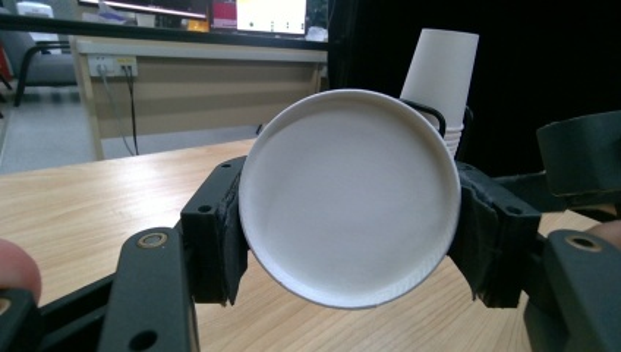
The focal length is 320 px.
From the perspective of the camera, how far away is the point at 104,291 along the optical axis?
0.067m

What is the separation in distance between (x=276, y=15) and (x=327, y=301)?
6.857ft

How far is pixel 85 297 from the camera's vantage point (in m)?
0.065

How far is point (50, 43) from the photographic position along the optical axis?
2700mm

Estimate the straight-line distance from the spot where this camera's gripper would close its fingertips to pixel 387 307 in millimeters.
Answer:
171

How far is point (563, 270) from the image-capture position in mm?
57

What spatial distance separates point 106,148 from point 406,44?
4.396 ft

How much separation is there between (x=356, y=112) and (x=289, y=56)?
1769 millimetres

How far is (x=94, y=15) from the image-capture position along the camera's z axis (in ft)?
4.574

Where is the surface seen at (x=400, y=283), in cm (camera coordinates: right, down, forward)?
(2.3, 2.8, 8.2)

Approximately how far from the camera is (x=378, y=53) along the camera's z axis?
135.9 cm

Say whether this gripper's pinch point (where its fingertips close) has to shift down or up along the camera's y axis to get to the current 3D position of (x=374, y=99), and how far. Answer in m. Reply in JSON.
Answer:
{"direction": "up", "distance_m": 0.029}

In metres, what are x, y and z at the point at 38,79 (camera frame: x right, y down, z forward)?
(-2.307, -0.818, 2.678)

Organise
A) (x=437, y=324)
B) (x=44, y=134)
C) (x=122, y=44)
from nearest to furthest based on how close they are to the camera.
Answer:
(x=437, y=324), (x=122, y=44), (x=44, y=134)

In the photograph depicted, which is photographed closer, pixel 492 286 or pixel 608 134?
pixel 492 286

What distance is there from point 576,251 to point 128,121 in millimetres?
1583

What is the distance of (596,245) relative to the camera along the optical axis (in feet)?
0.206

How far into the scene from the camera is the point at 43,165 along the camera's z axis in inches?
67.38

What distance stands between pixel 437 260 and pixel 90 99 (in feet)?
5.007

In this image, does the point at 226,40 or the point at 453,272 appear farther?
the point at 226,40

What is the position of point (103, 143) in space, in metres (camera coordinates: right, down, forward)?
(-0.921, -0.148, 1.403)

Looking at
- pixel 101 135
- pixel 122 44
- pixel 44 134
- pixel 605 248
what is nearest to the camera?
pixel 605 248

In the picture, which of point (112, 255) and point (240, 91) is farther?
point (240, 91)

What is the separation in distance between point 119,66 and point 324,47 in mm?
867

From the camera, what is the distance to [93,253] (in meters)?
0.267

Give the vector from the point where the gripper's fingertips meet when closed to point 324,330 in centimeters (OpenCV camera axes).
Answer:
(0.0, 10.0, 10.8)

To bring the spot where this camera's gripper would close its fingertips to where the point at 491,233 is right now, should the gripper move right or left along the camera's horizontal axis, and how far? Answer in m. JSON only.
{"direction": "right", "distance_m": 0.032}
